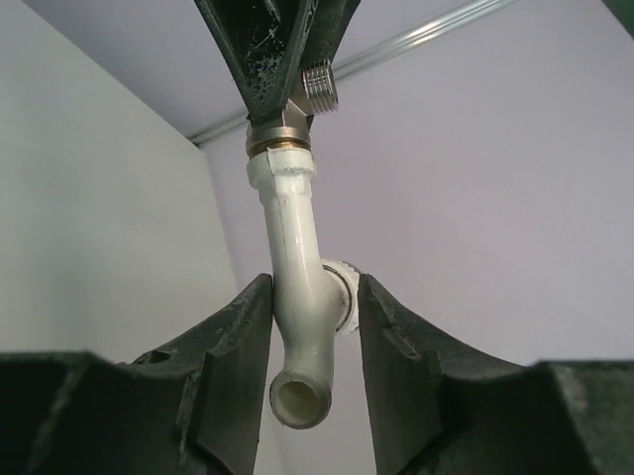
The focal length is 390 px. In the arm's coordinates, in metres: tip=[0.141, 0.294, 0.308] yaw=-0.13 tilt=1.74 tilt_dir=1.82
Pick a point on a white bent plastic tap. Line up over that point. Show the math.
White bent plastic tap: at (315, 291)
Where the gripper would land: (315, 280)
Error right in the picture ≈ -0.003 m
Error up in the picture ≈ -0.010 m
Picture right, in the arm's axes = (cos(yaw), sin(yaw)) = (cos(-0.13), sin(-0.13)) = (0.992, -0.130)
Picture up, in the arm's axes = (-sin(yaw), cos(yaw)) = (0.130, 0.992)
Move = error right × picture right + error up × picture up = -0.003 × (0.992, -0.130) + (-0.010) × (0.130, 0.992) = (-0.004, -0.010) m
New position = tip + move = (0.141, 0.294) + (-0.004, -0.010) = (0.137, 0.284) m
Length of the move = √((-0.004)² + (-0.010)²) = 0.011 m
Already lined up (within 0.02 m)? 0.011 < 0.02, so yes
